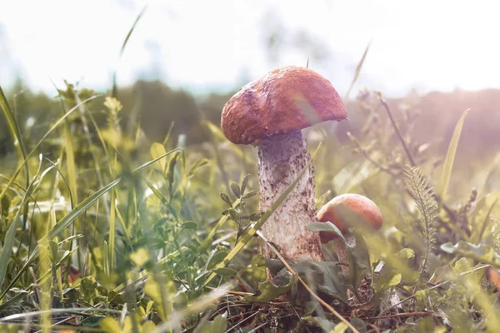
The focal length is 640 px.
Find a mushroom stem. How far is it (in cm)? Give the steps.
Pixel: (296, 204)
Edge pixels: (281, 134), (296, 260)
Size in the image = √((296 - 281)² + (260 - 134)²) = 127 px
Actual size ≈ 9.0 cm
Depth = focal length × actual size / size in the image = 640 × 9.0 / 127 = 45.4 cm
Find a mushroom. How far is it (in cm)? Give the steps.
Pixel: (284, 148)
Edge pixels: (279, 68), (292, 260)
Size in the image = √((292 - 279)² + (260 - 68)²) = 192 px
Actual size ≈ 12.7 cm
Depth = focal length × actual size / size in the image = 640 × 12.7 / 192 = 42.3 cm
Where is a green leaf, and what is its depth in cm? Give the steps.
Pixel: (260, 222)
Edge pixels: (205, 284), (320, 146)
Size in the image = √((320 - 205)² + (284 - 146)²) = 180 px
Actual size ≈ 10.7 cm
Depth = focal length × actual size / size in the image = 640 × 10.7 / 180 = 38.0 cm
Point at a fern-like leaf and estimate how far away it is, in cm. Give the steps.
Pixel: (423, 206)
Edge pixels: (415, 166), (422, 272)
Size in the image = √((422 - 415)² + (272 - 166)²) = 106 px
Actual size ≈ 6.2 cm
Depth = focal length × actual size / size in the image = 640 × 6.2 / 106 = 37.4 cm
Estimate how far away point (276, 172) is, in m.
0.451
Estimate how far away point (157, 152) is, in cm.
46.9
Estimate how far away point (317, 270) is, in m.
0.396
